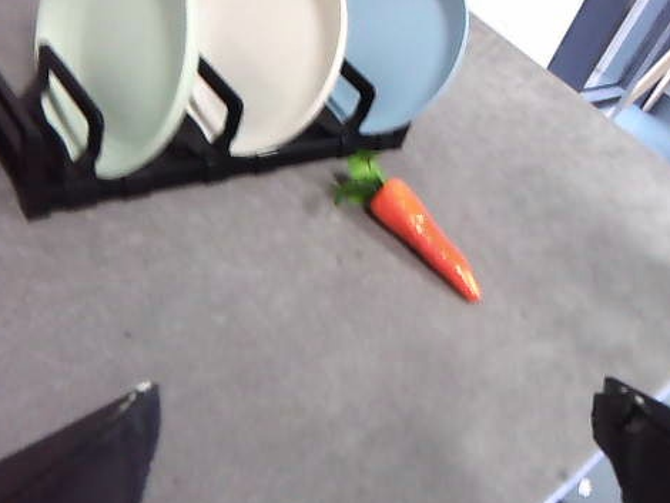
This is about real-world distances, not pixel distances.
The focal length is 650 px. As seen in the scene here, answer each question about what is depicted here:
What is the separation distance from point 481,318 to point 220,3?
378 mm

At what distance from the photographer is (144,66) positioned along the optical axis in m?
0.519

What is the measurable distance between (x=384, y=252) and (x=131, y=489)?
48.5 centimetres

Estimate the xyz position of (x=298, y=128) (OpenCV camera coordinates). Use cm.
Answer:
(-3.0, -10.2, 54.7)

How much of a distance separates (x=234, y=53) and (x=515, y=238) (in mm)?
337

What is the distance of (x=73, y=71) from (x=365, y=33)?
1.005ft

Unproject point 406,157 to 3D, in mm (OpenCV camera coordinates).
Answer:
(81, -106, 726)

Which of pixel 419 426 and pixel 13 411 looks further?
pixel 419 426

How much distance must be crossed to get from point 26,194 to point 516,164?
0.548 metres

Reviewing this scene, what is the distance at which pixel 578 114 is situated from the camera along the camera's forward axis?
3.186 feet

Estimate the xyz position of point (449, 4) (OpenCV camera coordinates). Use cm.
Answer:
(11.8, -25.2, 66.5)

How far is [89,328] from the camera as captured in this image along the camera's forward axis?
44.5 centimetres

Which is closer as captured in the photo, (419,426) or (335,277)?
(419,426)

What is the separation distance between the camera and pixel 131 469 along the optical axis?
11.8 centimetres

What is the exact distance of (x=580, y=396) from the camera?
53.9 cm

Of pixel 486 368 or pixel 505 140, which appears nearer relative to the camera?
pixel 486 368

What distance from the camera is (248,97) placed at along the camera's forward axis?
0.600 meters

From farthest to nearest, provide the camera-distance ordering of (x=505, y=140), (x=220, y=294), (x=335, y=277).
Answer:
(x=505, y=140), (x=335, y=277), (x=220, y=294)

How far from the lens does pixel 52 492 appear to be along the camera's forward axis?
0.096 m

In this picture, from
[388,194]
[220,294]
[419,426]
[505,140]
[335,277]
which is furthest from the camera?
[505,140]

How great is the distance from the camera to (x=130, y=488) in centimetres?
11.8

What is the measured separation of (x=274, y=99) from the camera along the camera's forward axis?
1.927ft

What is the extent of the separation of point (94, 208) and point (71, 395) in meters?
0.171
